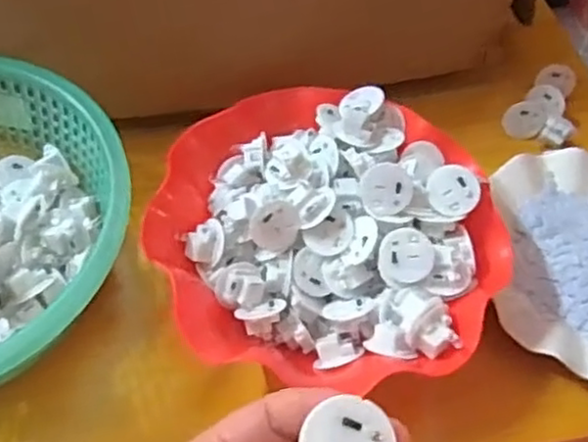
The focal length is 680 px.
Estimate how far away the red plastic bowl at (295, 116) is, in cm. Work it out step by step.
Endpoints: (140, 240), (511, 242)
Physical span ≈ 24.6 cm
Apparent span = √((511 − 140)² + (242 − 240)²) = 371 px
Depth = focal length × physical span ÷ apparent span = 680 × 24.6 ÷ 371 = 45.1 cm
